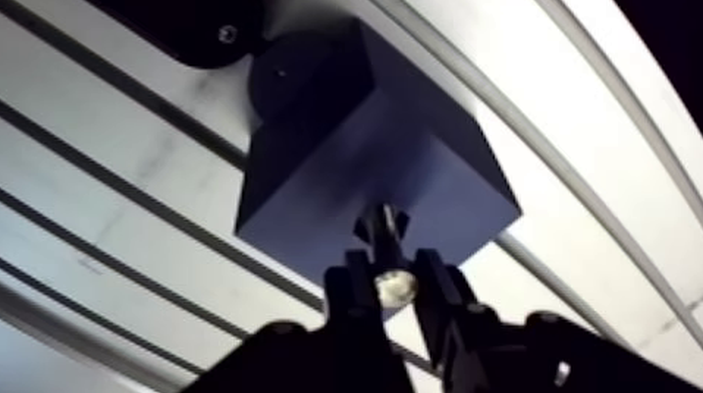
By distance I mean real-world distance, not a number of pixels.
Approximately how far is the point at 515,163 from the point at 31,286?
285 millimetres

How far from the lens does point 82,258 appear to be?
0.288 meters

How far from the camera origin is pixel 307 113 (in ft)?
0.668

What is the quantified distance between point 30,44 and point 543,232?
27.5cm

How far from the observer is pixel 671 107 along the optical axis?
0.257 meters

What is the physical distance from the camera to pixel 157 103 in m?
0.244

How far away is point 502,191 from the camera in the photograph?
19.6cm

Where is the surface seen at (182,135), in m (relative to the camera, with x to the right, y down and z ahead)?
(-0.077, -0.028, 0.250)

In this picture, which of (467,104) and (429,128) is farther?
(467,104)

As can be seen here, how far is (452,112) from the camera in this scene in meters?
0.226

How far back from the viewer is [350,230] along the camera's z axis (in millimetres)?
197

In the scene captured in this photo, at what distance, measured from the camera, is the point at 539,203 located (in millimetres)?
285

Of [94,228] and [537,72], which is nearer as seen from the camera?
[537,72]

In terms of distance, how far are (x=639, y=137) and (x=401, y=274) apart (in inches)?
6.96

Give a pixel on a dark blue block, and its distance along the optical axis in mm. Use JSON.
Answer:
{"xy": [326, 156], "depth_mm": 179}

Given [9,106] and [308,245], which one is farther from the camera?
[9,106]

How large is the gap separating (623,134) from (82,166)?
27.3 centimetres

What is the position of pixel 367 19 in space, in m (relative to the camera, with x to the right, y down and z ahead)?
(0.008, -0.073, 0.227)
